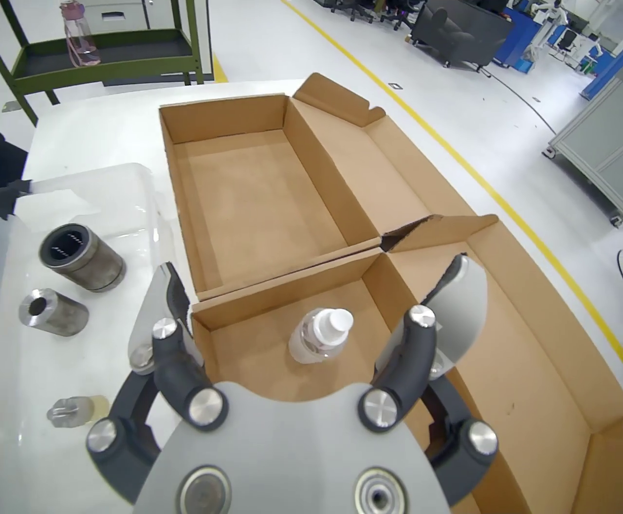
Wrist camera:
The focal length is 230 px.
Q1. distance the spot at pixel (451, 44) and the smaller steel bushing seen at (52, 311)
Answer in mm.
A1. It comes to 3483 mm.

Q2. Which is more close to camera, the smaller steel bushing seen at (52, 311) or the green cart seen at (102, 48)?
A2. The smaller steel bushing.

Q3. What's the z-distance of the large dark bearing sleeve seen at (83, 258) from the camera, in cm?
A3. 21.4 cm.

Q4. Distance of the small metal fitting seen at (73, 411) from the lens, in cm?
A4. 17.3 cm.

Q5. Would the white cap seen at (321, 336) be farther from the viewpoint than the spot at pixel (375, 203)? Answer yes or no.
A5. no

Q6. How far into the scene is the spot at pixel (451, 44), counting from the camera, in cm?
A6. Maybe 223.5 cm.

